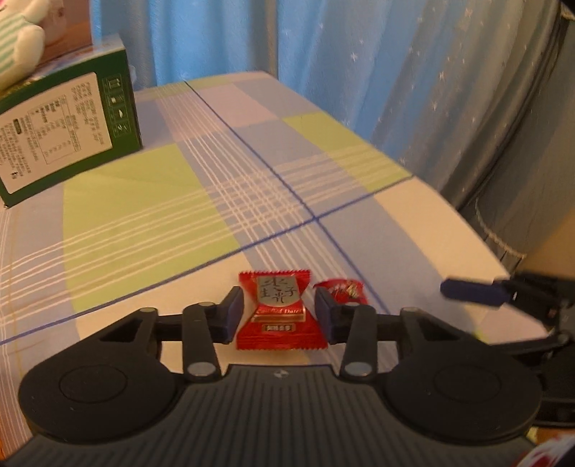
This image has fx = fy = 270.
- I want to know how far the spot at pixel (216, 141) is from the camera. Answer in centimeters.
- around 30.3cm
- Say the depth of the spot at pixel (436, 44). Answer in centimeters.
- around 54.9cm
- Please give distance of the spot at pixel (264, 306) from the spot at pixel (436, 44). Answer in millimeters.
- around 848mm
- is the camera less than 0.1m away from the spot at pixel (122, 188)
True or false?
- false
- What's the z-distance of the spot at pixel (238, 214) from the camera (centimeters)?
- around 23.3cm
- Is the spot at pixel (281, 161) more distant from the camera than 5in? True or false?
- true
